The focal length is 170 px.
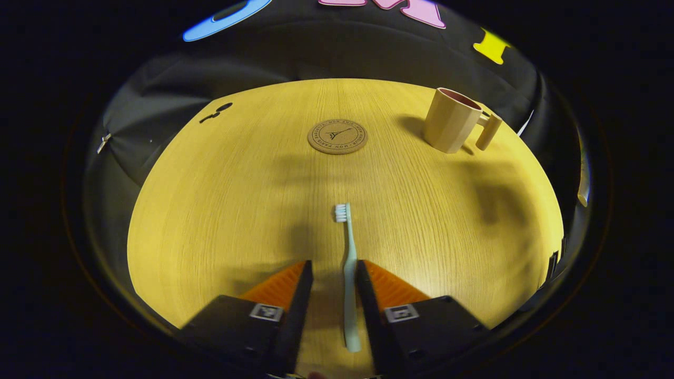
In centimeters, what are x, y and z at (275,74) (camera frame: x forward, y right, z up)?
(38.1, -19.5, 42.6)

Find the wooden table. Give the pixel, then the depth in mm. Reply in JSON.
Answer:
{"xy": [210, 211], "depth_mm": 172}

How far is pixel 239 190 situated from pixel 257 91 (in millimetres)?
420

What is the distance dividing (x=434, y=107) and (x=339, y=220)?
241 mm

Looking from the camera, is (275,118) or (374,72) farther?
(374,72)

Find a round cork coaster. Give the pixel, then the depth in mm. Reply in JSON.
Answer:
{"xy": [338, 137], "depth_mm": 246}

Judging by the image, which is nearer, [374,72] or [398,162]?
[398,162]

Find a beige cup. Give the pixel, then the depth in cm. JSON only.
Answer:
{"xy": [452, 120], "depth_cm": 18.4}

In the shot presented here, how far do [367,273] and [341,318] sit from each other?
2.50 inches

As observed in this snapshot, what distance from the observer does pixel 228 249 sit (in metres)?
0.147

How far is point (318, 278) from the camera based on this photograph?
0.452 feet

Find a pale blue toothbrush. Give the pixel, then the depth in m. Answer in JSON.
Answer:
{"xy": [349, 252], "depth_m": 0.151}

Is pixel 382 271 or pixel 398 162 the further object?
pixel 398 162

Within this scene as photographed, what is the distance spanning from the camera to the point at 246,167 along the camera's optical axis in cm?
21.3

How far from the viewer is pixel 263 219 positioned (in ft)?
0.558

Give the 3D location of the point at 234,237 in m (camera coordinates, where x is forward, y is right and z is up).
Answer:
(0.156, -0.112, -0.056)

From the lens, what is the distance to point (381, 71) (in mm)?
387

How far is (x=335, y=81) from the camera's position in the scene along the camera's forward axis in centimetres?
40.5

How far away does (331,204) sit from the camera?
0.181 meters

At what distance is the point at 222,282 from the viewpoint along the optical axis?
12.4 centimetres

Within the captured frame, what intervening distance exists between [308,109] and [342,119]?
0.082 m
